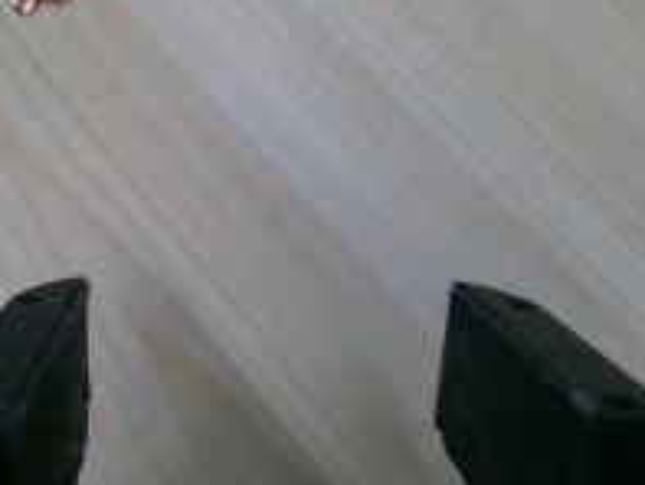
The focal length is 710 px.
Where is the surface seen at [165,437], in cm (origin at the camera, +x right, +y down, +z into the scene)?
(-2.8, 3.4, 12.2)

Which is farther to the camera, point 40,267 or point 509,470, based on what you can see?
point 40,267

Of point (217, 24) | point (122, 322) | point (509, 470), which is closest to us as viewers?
point (509, 470)

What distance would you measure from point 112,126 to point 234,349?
0.168ft

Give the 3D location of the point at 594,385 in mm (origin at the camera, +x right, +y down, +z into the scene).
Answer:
(27, 14, 76)

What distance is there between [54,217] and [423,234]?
0.070 meters

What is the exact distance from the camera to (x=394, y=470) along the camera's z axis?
12.3 cm

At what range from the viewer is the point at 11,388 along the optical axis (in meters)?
0.066

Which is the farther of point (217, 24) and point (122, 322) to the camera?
point (217, 24)

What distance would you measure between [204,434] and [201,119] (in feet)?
0.201

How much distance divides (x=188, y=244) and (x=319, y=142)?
0.032m

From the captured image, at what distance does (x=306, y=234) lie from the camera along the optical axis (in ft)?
0.444

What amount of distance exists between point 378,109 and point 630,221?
5.0 centimetres

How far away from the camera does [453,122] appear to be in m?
0.144

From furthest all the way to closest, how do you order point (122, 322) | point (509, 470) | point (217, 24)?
point (217, 24), point (122, 322), point (509, 470)

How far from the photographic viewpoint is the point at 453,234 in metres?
0.137

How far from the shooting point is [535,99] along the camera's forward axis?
147 millimetres

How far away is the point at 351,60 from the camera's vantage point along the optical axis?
5.79 inches

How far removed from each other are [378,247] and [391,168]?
1.6 cm

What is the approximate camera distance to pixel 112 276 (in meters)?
0.130

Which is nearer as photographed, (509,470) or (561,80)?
(509,470)

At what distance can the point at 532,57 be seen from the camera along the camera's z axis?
15.0 centimetres

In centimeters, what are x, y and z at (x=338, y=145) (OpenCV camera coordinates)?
(0.3, -1.9, 14.1)
